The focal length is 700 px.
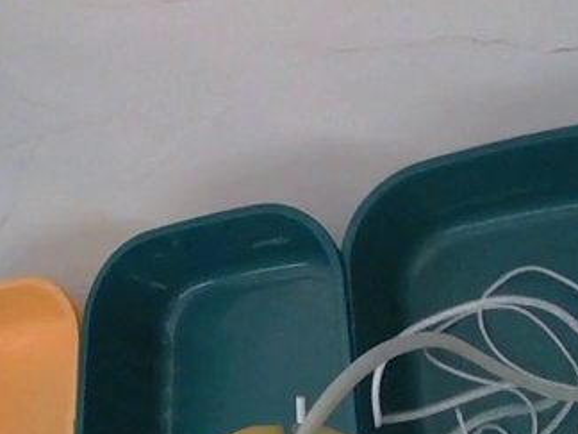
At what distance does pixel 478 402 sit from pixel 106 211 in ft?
0.96

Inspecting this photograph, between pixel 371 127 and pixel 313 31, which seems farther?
pixel 313 31

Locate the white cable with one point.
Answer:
(523, 383)

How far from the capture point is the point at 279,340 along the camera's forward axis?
0.41 metres

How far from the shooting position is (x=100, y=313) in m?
0.41

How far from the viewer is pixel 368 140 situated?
0.43 m

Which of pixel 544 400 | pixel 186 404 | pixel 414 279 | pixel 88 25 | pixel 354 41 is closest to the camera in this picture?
pixel 544 400

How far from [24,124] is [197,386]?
285 millimetres

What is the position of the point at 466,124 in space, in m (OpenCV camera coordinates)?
(0.103, -0.054, 0.410)

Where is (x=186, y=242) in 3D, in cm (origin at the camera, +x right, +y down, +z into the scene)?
(-5.9, 1.4, 40.4)

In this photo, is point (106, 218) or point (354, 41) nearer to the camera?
point (354, 41)

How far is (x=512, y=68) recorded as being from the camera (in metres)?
0.41

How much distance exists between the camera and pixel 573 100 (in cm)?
38.7

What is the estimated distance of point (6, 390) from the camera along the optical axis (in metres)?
0.49

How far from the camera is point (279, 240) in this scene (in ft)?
1.31

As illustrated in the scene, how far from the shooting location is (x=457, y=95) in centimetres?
41.8

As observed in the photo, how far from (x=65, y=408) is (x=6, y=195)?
18.9 centimetres

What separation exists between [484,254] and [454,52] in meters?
0.13
